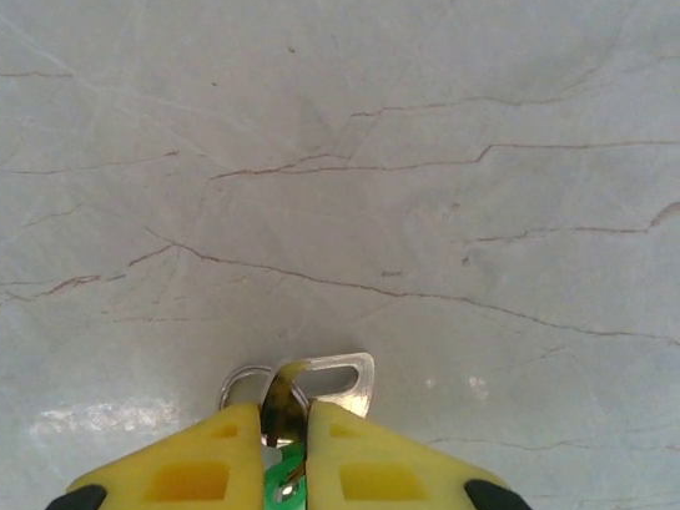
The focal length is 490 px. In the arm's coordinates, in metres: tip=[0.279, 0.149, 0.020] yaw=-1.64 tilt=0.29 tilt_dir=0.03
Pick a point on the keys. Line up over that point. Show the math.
Keys: pixel (283, 398)
Where the gripper would land: (283, 424)
Gap right in the picture ≈ 0.000 m
Gap up in the picture ≈ 0.004 m
Picture right, in the arm's axes = (cos(yaw), sin(yaw)) = (cos(-1.64), sin(-1.64)) = (-0.069, -0.998)
Picture up, in the arm's axes = (-sin(yaw), cos(yaw)) = (0.998, -0.069)
Move = gap right × picture right + gap up × picture up = 0.000 × (-0.069, -0.998) + 0.004 × (0.998, -0.069) = (0.004, 0.000) m
Goal = tip + move = (0.279, 0.149) + (0.004, 0.000) = (0.283, 0.149) m
Length of the move = √(0.004² + 0.000²) = 0.004 m
Lined up to begin with (within 0.02 m)? 0.004 < 0.02, so yes
